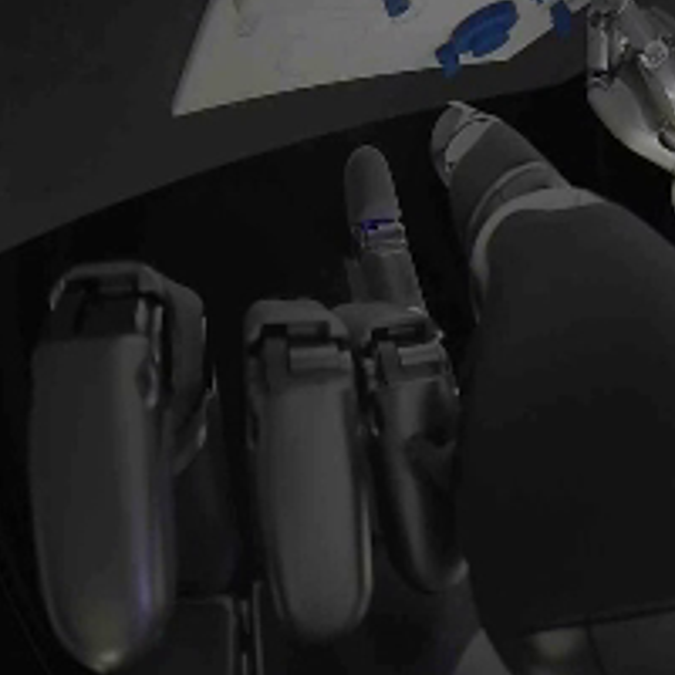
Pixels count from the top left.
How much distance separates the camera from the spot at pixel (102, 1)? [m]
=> ~0.160 m
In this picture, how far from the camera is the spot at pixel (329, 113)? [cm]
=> ~41.9 cm
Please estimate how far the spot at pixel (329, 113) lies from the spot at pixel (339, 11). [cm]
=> ~20.4 cm
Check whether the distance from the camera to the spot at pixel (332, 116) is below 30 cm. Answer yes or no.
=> no
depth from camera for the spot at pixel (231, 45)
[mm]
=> ~226 mm
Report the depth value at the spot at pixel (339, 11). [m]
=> ~0.218 m
